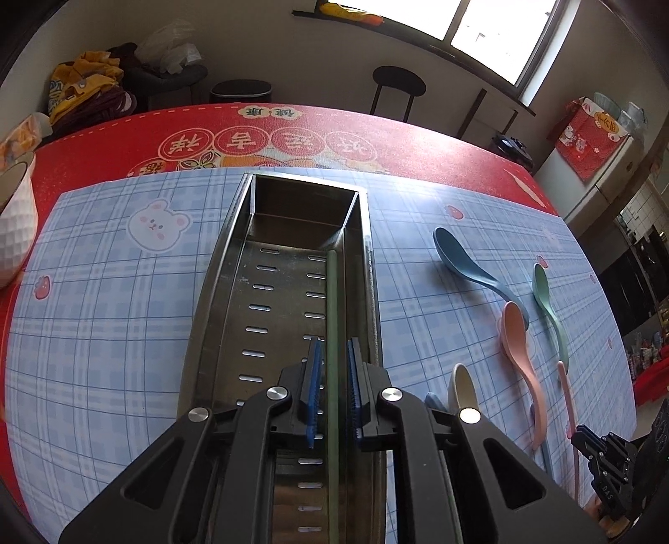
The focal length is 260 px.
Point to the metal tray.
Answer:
(234,268)

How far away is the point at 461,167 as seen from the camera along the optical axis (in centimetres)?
38.6

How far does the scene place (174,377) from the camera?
0.13 meters

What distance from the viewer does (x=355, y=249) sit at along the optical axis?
0.587ft

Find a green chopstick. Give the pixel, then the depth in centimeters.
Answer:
(332, 301), 18.0 centimeters

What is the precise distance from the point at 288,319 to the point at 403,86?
1.17m

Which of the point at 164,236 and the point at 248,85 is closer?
the point at 164,236

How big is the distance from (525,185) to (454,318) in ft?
1.75

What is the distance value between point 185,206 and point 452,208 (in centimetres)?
30.1

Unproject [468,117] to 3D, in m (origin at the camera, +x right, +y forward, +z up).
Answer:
(0.784, 1.112, 0.923)

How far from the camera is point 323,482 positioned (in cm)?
11.5

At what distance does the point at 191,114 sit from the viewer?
0.30 metres

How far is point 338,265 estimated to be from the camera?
19.7 centimetres

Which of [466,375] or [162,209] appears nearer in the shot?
[466,375]

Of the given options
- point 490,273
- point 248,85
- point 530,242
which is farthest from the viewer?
point 248,85

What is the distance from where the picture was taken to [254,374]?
5.62 inches

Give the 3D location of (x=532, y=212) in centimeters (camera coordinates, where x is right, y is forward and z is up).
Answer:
(40.4, 39.2, 13.3)

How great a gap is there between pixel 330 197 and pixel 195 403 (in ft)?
0.56

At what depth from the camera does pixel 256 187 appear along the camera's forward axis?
189 millimetres
